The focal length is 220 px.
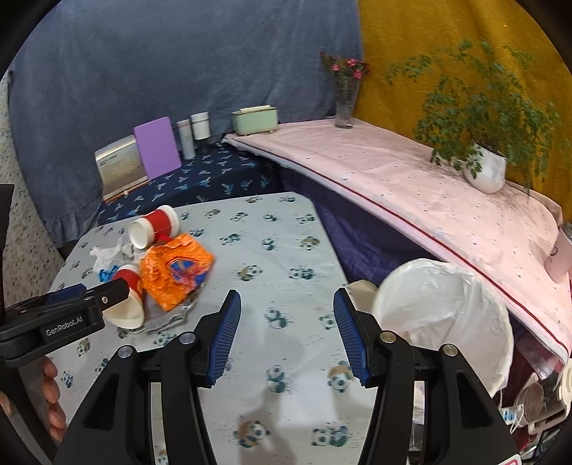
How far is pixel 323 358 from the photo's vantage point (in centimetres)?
22.3

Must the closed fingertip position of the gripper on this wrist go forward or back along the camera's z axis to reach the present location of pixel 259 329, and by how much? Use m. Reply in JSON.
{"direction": "forward", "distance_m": 0.128}

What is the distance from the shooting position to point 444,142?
0.482 metres

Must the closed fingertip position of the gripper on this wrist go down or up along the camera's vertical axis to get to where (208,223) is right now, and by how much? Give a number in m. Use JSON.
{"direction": "up", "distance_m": 0.072}

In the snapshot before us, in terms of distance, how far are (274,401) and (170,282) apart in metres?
0.200

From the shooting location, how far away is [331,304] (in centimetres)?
28.2

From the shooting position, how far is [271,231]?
41.1cm

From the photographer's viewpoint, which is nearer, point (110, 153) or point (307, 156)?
point (307, 156)

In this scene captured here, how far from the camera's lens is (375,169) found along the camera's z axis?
0.553 metres

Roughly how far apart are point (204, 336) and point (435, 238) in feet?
1.294

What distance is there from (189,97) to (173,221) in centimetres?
76.1

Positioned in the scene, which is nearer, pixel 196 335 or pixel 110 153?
pixel 196 335

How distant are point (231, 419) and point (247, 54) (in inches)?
47.71

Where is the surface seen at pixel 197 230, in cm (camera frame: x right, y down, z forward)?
(-18.2, -2.1, 42.4)

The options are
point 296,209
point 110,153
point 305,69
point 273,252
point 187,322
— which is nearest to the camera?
point 187,322

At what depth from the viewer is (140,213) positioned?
0.587 meters

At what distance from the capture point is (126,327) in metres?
0.236

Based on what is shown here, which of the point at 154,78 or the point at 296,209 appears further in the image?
the point at 154,78

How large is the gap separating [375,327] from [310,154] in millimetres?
588

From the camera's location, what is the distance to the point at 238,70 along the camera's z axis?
2.600ft

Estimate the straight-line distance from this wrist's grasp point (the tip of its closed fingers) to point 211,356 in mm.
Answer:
65

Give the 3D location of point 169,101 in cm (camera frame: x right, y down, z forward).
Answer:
(-52.2, -61.7, 73.5)

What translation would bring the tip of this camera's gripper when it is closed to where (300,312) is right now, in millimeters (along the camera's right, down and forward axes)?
(15, 56, 145)

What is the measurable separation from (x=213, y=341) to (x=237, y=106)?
1110mm

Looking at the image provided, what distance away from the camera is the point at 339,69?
800 mm

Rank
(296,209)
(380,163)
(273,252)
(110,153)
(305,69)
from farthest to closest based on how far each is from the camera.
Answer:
(305,69) → (110,153) → (380,163) → (296,209) → (273,252)

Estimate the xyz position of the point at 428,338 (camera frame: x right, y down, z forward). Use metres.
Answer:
(0.306, 0.213, 0.376)
